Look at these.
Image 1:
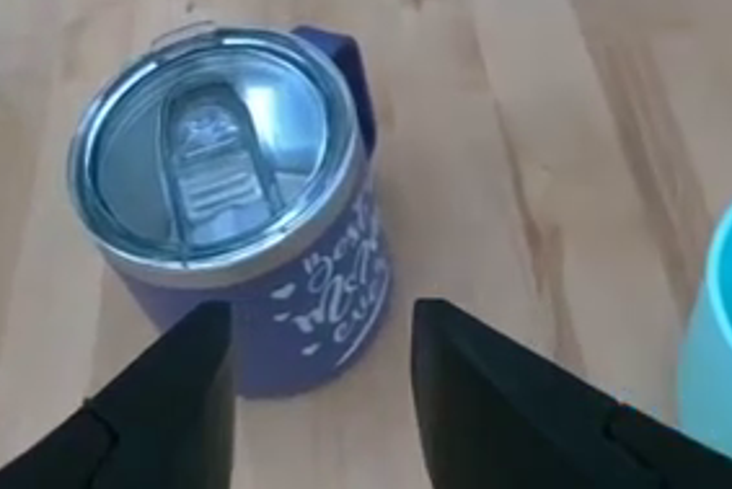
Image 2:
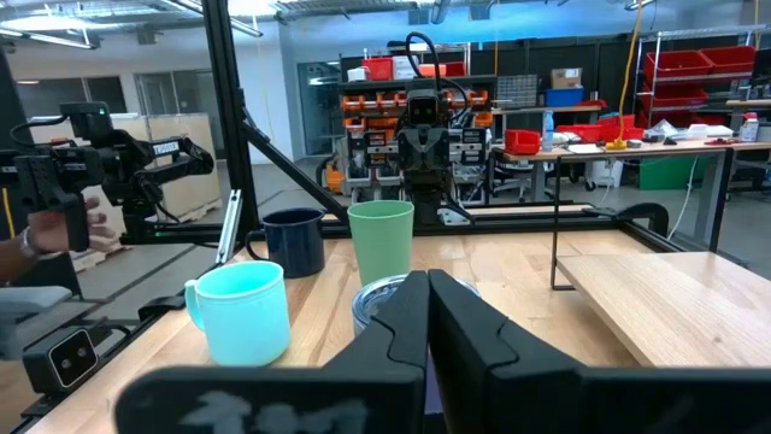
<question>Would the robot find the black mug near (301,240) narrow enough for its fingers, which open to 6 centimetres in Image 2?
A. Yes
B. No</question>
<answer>B. No</answer>
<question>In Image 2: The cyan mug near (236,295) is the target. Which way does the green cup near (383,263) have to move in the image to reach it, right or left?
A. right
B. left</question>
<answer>B. left</answer>
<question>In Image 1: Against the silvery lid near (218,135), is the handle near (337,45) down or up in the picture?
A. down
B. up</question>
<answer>B. up</answer>
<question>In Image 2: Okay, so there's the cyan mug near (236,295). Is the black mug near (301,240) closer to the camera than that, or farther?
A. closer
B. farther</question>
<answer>B. farther</answer>
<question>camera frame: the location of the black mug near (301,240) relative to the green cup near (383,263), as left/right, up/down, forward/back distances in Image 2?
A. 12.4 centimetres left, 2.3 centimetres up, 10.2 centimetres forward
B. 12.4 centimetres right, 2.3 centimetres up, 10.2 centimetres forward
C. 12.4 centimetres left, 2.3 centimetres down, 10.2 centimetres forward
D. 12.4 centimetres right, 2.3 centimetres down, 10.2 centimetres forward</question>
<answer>A. 12.4 centimetres left, 2.3 centimetres up, 10.2 centimetres forward</answer>
